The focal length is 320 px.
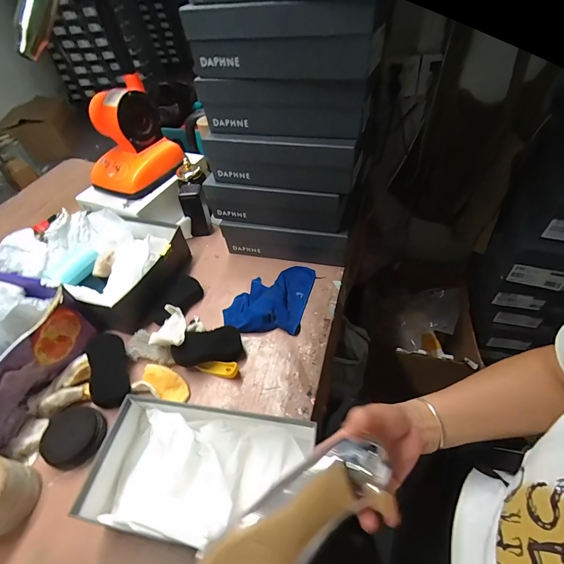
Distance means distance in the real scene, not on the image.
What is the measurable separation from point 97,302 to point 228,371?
28.7 cm

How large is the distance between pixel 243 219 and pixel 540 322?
78.5cm

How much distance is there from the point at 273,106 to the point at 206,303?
416 mm

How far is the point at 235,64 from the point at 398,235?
0.712m

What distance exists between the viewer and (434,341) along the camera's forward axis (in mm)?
1026

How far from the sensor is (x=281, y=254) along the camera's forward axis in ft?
2.499

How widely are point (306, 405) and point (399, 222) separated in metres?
0.693

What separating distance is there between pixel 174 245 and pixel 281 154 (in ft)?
1.097

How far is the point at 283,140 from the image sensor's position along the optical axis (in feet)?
1.899

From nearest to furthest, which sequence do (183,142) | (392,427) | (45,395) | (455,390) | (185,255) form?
(392,427)
(455,390)
(45,395)
(185,255)
(183,142)

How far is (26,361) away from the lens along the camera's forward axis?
52.5 centimetres

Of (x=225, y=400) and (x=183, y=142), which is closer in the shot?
(x=225, y=400)

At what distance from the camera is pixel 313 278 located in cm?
71.9

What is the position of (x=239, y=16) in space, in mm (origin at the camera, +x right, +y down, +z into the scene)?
(-62, -387, 466)

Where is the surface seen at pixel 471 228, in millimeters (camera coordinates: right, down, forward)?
(555, -157, 938)

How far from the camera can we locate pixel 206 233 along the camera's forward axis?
0.855 metres

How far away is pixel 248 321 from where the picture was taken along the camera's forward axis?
63.6cm

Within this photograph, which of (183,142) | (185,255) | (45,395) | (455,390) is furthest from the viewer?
(183,142)

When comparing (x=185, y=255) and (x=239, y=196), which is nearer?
(x=239, y=196)

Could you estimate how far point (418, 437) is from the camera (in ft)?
1.194

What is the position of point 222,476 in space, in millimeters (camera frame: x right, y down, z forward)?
(-84, 274, 450)

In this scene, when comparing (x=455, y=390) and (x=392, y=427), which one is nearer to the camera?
(x=392, y=427)

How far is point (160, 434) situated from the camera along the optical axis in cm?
47.1
